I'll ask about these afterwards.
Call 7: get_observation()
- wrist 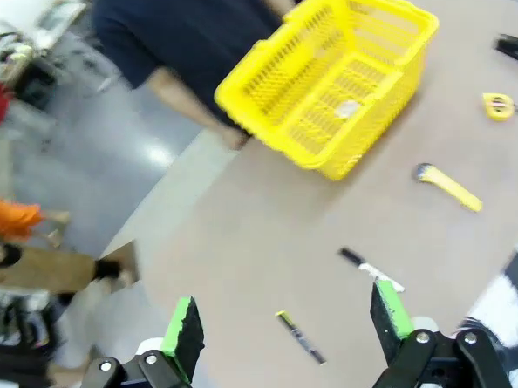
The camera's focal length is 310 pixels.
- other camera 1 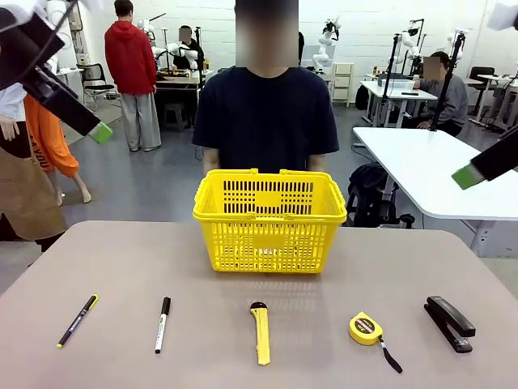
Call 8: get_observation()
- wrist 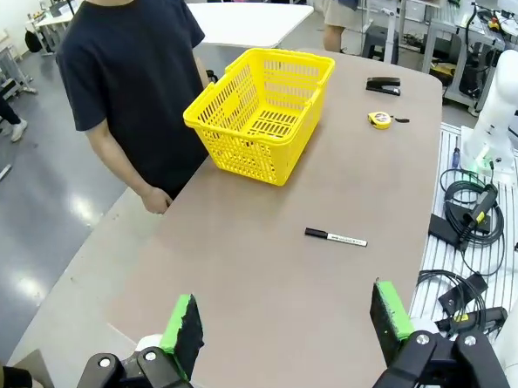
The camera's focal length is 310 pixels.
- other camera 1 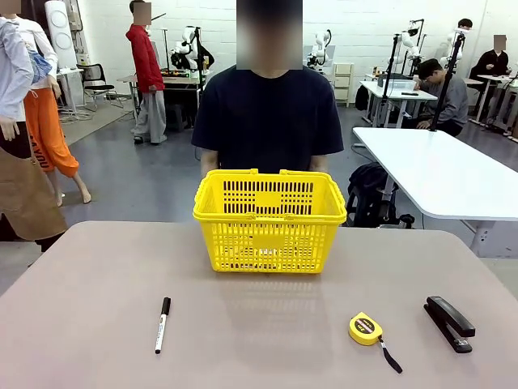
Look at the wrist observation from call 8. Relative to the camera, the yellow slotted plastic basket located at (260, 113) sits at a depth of 93.2 centimetres.
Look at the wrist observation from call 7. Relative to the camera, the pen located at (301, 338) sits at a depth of 54.1 centimetres.
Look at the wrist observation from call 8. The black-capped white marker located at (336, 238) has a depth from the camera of 65.8 centimetres.
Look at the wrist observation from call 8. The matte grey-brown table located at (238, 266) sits 64.4 centimetres from the camera.
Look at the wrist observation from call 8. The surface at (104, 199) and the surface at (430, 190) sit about 193.9 centimetres from each other.
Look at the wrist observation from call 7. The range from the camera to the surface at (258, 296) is 60.3 centimetres.
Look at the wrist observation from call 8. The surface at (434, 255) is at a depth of 76.7 centimetres.
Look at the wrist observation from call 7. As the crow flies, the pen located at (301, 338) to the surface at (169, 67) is 67.5 centimetres.
